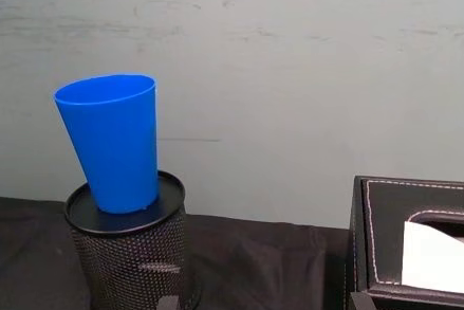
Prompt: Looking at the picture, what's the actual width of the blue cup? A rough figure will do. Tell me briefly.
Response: The true width of the blue cup is 5 centimeters.

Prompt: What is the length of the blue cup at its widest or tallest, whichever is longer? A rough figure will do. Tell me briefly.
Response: The span of the blue cup along its longest direction is 9 centimeters.

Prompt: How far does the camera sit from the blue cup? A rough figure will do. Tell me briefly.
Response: The distance between the lens and the blue cup is 24 centimeters.

